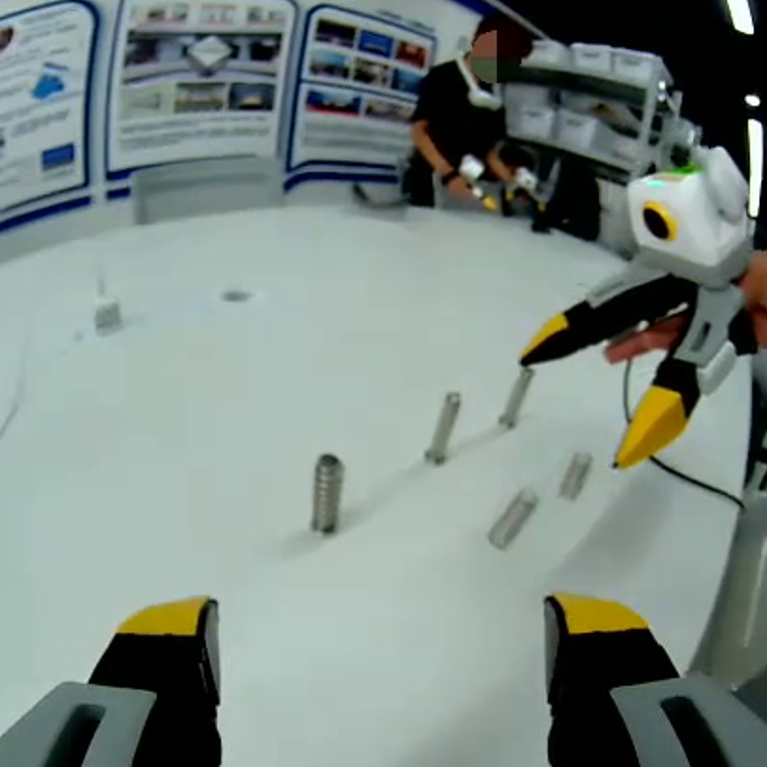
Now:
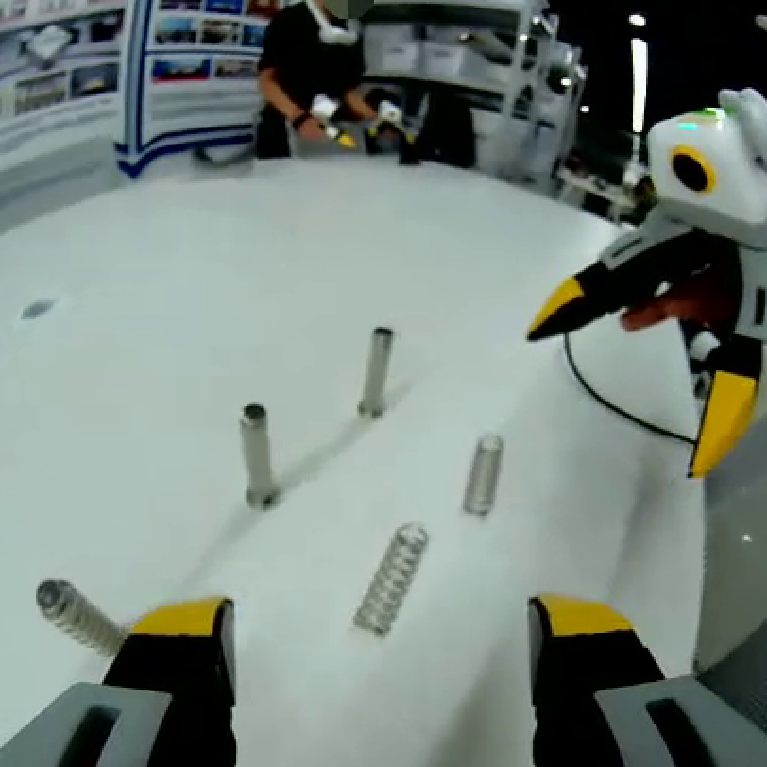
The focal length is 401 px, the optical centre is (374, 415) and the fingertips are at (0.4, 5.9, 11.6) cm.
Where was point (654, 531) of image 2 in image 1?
[679, 564]
